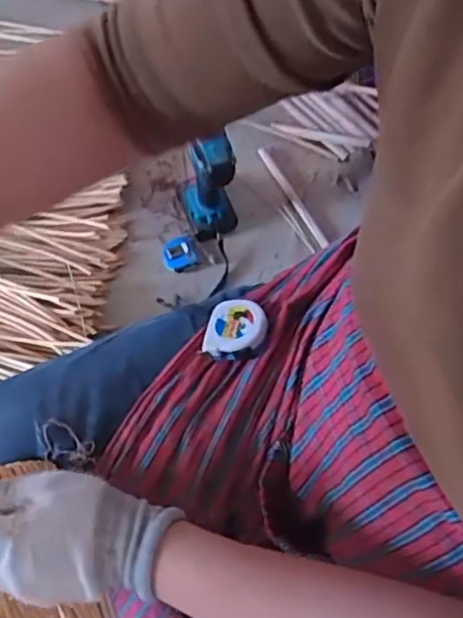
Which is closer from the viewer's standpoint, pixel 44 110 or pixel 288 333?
pixel 44 110

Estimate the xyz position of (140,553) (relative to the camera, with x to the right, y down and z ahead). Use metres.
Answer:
(-0.056, 0.150, 0.368)

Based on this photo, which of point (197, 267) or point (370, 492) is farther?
point (197, 267)

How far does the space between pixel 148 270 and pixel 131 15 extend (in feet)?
2.153

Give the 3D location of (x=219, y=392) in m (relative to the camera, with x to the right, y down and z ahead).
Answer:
(-0.012, 0.071, 0.521)

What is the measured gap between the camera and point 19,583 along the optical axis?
0.358 m

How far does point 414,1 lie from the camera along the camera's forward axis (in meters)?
0.254

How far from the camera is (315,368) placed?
473 mm

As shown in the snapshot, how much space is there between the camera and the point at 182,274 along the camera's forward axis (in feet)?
3.236

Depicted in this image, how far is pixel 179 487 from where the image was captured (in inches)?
20.27

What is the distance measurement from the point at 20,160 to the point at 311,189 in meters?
0.804

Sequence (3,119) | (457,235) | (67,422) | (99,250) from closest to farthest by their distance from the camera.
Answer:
(457,235)
(3,119)
(67,422)
(99,250)

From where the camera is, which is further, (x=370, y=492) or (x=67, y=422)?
(x=67, y=422)

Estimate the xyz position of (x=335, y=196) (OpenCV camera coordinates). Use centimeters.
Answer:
(17.4, -19.4, 110.8)

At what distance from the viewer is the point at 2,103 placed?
0.303 metres

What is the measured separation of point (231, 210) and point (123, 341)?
1.547 ft

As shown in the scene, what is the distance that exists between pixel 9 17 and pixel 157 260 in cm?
59.4

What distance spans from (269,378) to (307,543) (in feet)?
0.434

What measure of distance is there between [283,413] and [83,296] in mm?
497

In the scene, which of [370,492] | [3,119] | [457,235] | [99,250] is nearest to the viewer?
[457,235]

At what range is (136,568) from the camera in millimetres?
366

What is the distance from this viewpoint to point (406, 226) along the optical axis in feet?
0.934

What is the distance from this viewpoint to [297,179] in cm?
106.2
